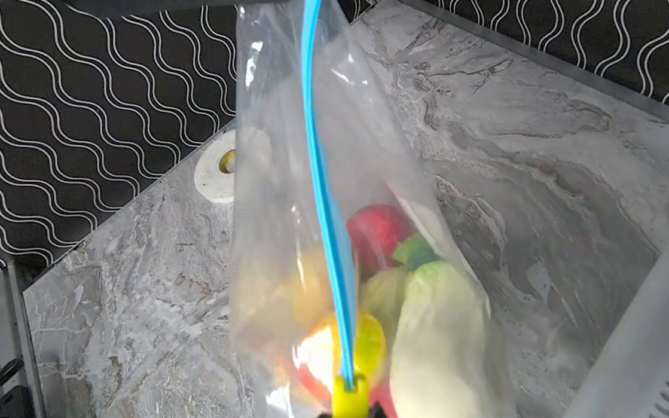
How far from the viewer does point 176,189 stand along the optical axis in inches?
23.36

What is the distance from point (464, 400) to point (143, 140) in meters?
0.61

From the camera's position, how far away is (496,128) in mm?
475

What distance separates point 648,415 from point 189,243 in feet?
1.64

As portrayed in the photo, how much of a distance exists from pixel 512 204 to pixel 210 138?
1.642ft

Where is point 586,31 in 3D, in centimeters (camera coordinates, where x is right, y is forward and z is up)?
(30.8, 47.5, 20.3)

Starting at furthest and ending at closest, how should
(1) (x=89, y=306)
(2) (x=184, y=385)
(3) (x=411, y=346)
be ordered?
(1) (x=89, y=306)
(2) (x=184, y=385)
(3) (x=411, y=346)

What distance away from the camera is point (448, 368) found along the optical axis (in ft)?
0.57

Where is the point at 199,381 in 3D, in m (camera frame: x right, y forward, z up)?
(-0.141, 0.430, -0.171)

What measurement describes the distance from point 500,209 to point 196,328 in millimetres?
360

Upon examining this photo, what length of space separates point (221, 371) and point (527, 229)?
0.35 metres

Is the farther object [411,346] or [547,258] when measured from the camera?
[547,258]

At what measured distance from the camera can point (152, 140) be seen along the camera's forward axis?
2.113 ft

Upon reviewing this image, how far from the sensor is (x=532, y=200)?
1.360 ft

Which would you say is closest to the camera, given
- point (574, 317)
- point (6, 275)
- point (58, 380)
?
point (574, 317)

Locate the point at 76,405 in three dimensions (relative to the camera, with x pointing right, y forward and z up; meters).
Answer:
(-0.289, 0.463, -0.206)

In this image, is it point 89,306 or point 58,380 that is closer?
point 58,380

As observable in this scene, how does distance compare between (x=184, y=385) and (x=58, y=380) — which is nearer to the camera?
(x=184, y=385)

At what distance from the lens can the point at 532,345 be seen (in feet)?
1.14

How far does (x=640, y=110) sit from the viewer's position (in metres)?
0.43

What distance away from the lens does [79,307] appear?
1.755ft

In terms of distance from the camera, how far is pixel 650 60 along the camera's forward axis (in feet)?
1.42

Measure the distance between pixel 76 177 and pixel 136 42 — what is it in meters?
0.21
